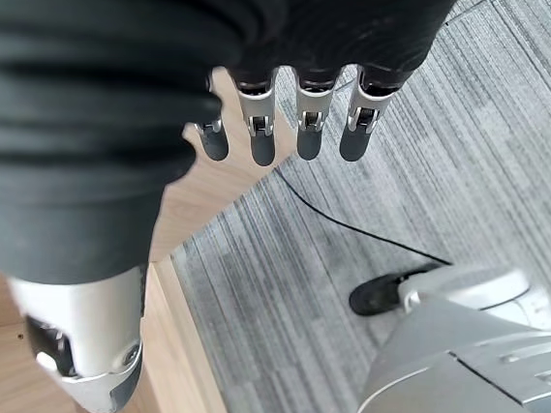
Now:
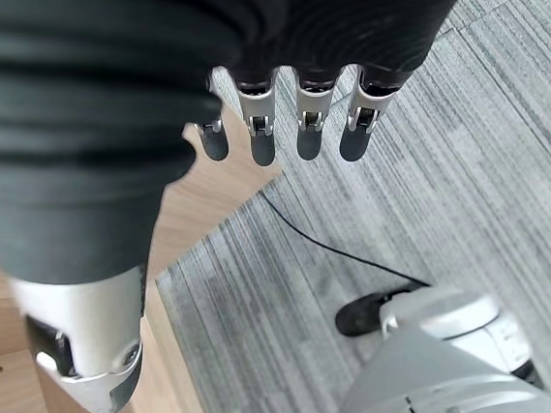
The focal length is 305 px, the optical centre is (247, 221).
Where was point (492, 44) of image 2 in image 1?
[526, 17]
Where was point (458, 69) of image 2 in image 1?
[489, 42]
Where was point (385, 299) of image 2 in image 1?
[402, 279]
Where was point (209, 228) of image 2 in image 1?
[224, 205]
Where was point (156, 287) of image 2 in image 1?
[171, 262]
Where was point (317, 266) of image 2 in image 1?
[332, 245]
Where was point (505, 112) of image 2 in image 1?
[536, 89]
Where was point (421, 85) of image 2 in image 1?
[449, 59]
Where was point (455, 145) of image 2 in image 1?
[482, 123]
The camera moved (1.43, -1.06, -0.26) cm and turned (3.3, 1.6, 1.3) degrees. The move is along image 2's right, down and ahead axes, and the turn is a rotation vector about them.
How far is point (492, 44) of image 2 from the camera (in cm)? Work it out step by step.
Match in image 1: (526, 17)
Lens distortion: too large to triangulate
Depth by eye ≈ 58.1 cm
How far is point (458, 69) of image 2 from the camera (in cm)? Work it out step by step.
Match in image 1: (489, 42)
Lens distortion: small
Corrected for the turn = (489, 42) rotated by (-3.3, -1.6, -1.3) degrees = (465, 63)
Disparity in x = 465 - 458 = 7 px, too small to triangulate
Depth by eye ≈ 59.5 cm
